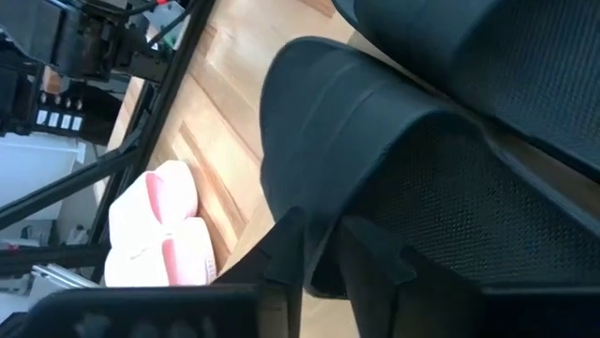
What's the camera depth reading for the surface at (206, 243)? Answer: The depth of the surface at (206, 243) is 0.316 meters.
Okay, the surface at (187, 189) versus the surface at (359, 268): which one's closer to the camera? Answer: In the comparison between the surface at (187, 189) and the surface at (359, 268), the closer to the camera is the surface at (359, 268).
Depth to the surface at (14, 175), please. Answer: The surface at (14, 175) sits 3.354 meters from the camera.
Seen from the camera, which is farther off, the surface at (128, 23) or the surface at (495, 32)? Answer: Comparing the surface at (495, 32) and the surface at (128, 23), the more distant object is the surface at (128, 23).
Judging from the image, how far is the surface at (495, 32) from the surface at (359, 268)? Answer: Going straight from the surface at (495, 32) to the surface at (359, 268) covers 0.079 meters.
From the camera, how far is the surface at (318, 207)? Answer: The depth of the surface at (318, 207) is 0.110 meters.
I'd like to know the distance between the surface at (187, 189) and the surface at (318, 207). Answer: The Euclidean distance from the surface at (187, 189) to the surface at (318, 207) measures 0.283 meters.
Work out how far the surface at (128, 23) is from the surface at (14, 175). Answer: The straight-line distance between the surface at (128, 23) and the surface at (14, 175) is 4.201 meters.
